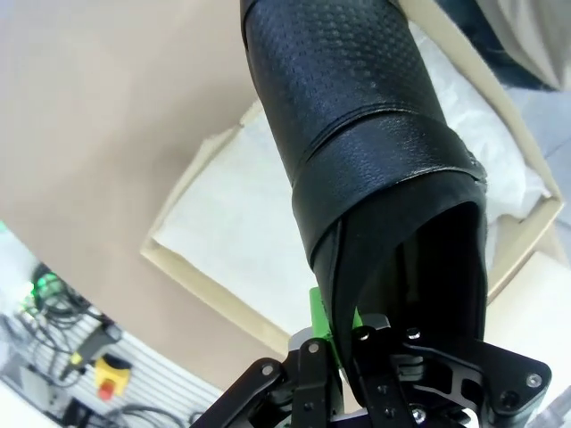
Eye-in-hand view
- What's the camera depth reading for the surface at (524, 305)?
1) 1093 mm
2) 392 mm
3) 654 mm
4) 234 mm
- 2
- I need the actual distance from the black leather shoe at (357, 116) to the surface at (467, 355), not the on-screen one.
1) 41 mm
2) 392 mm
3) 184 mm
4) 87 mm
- 4
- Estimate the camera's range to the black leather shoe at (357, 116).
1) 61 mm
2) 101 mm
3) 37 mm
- 2
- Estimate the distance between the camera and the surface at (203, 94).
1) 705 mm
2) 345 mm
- 2
